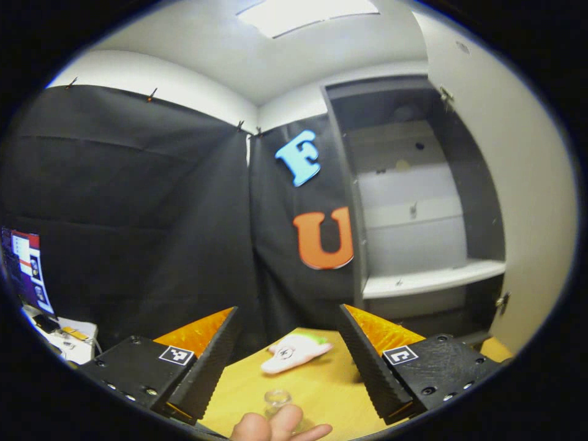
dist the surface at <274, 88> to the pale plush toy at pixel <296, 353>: 241.6 cm
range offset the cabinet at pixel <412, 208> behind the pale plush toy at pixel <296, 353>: 9.0 cm
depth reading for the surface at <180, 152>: 75.5 cm
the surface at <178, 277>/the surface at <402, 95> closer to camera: the surface at <402, 95>
